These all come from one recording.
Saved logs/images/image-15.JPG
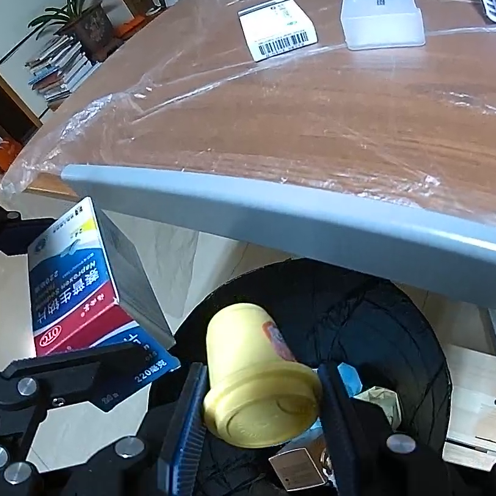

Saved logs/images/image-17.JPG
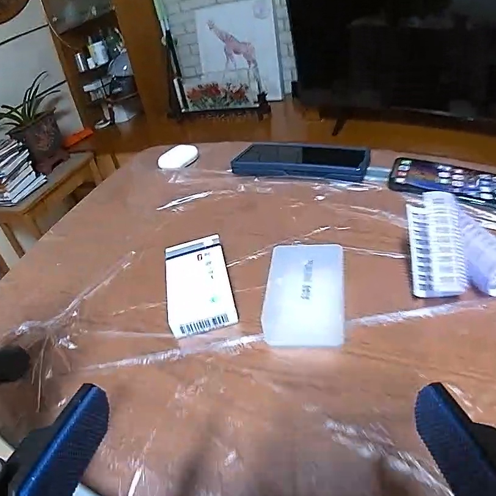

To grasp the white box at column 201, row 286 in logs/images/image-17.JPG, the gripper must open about 0.052 metres.
